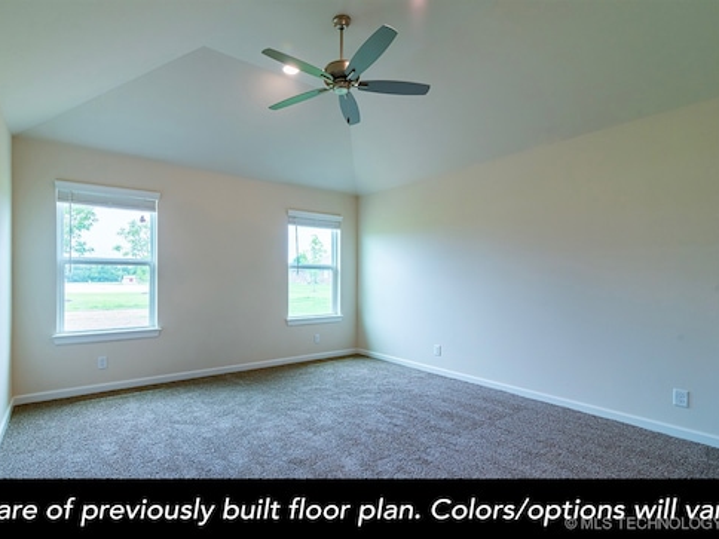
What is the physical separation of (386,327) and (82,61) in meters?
4.34

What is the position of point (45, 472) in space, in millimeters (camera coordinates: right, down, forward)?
(-1880, 1218, 2238)

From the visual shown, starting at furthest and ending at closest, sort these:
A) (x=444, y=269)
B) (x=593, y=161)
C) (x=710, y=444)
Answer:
(x=444, y=269), (x=593, y=161), (x=710, y=444)

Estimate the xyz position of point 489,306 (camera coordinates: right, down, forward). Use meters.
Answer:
(1.34, 0.39, 4.42)

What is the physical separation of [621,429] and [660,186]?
1.90 m

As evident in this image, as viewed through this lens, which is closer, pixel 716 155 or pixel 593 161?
pixel 716 155

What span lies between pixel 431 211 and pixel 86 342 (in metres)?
3.98

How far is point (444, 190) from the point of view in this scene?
15.9 ft

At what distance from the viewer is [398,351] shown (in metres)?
5.37

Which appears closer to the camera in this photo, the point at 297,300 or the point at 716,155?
the point at 716,155

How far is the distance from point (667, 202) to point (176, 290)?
4472mm

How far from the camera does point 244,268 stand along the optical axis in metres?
4.79

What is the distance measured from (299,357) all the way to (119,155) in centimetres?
318

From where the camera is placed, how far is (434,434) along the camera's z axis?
3.12 meters

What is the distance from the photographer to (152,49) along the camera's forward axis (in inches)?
106

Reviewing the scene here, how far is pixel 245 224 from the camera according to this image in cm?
480

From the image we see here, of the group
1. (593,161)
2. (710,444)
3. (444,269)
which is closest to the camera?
(710,444)

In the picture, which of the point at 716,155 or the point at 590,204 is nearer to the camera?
the point at 716,155

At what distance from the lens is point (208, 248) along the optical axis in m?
4.47

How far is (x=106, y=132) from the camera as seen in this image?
3534 mm

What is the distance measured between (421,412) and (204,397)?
6.58 feet

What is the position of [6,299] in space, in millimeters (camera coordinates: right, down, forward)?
(-2828, 239, 2969)

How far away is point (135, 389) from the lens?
12.5 ft
